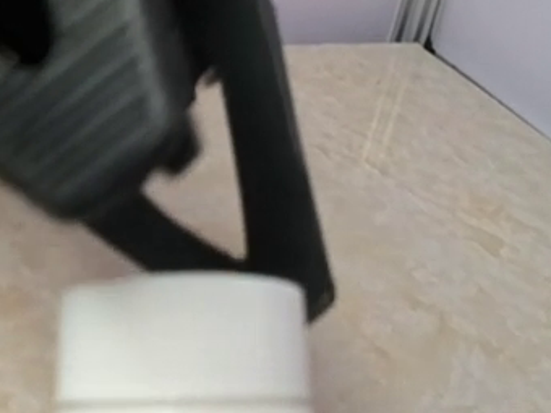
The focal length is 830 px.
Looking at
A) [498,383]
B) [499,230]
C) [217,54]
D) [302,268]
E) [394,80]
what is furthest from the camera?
[394,80]

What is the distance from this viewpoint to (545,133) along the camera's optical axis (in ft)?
2.723

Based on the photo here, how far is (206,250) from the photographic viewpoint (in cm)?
13.8

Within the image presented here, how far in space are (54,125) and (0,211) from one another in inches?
17.94

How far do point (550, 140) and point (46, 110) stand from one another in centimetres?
76.1

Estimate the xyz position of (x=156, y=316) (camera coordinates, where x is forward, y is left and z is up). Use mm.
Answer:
(94, 14, -13)

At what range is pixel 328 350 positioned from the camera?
0.467 m

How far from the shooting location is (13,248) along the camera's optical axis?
0.477 metres

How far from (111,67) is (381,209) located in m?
0.540

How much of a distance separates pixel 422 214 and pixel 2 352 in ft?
1.083

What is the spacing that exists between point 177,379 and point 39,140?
34 millimetres

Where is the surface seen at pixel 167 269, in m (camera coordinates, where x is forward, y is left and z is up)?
(0.139, 0.018, -0.011)

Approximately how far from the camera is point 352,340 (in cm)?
47.8

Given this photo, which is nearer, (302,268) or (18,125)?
(18,125)

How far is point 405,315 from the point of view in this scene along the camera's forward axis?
0.510 metres

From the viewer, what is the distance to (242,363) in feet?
0.313

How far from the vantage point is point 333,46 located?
0.864 metres

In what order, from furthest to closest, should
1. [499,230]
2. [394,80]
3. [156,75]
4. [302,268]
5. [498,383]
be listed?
[394,80] > [499,230] > [498,383] > [302,268] > [156,75]

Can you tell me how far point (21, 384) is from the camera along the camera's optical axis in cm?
39.3

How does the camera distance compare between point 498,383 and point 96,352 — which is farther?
point 498,383

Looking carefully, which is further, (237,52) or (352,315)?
(352,315)

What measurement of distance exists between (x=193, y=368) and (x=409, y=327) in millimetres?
419

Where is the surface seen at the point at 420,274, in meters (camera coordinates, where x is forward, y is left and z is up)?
(0.549, -0.096, -0.045)
